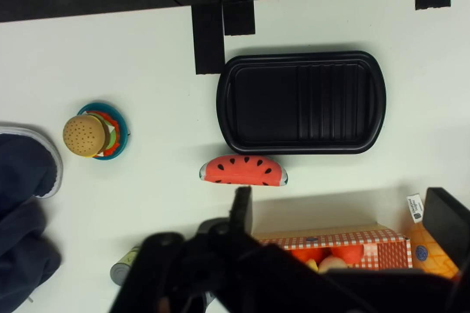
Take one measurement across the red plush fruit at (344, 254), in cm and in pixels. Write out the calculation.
Real span ≈ 4.7 cm
Endpoints: (334, 256), (363, 253)
Apparent span = √((363 − 334)² + (256 − 253)²) = 29 px
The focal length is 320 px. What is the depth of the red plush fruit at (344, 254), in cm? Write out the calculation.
Depth = focal length × real span ÷ apparent span = 320 × 4.7 ÷ 29 = 51.9 cm
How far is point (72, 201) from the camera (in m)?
0.595
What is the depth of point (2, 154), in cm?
52.8
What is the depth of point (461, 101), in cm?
49.7
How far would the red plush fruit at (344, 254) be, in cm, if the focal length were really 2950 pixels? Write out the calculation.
Depth = focal length × real span ÷ apparent span = 2950 × 4.7 ÷ 29 = 478.1 cm
